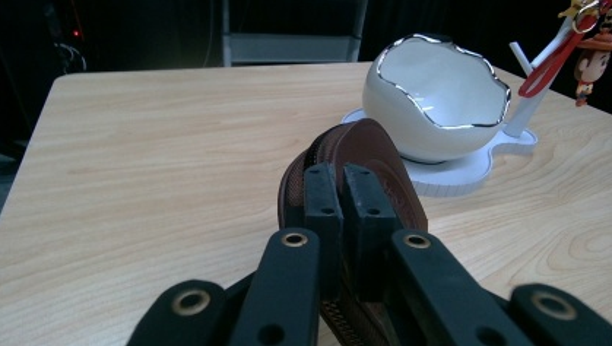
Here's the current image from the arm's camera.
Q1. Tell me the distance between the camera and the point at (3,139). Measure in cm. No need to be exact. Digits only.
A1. 109

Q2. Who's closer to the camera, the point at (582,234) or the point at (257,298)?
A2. point at (257,298)

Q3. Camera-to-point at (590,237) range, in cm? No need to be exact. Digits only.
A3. 28

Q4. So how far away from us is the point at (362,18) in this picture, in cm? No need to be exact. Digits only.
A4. 175

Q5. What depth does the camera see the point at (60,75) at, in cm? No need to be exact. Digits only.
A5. 126

